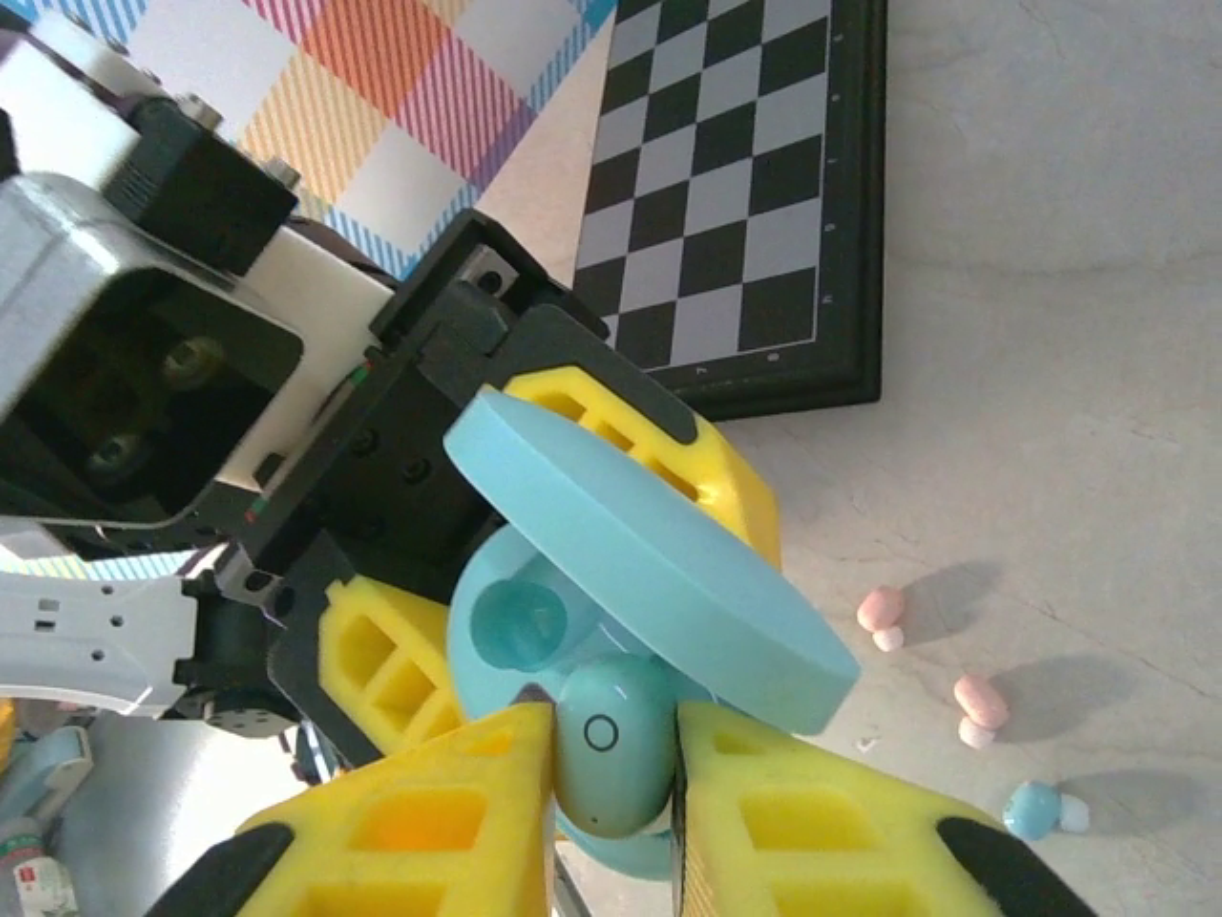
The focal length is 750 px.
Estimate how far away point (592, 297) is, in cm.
45.4
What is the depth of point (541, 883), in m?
0.074
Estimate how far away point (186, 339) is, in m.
0.104
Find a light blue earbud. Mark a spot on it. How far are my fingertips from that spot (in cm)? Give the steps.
Where the fingertips would meet: pixel (614, 744), depth: about 9.3 cm
Light blue earbud: pixel (617, 753), depth: about 8.4 cm
Ahead = object depth - fingertip depth = 8.4 - 9.3 = -0.9 cm
Right of the fingertips: about 0.0 cm
Down from the fingertips: about -0.2 cm
Straight-line distance = sqrt(ahead^2 + right^2 + down^2) = sqrt((-0.9)^2 + 0.0^2 + (-0.2)^2) = 0.9 cm
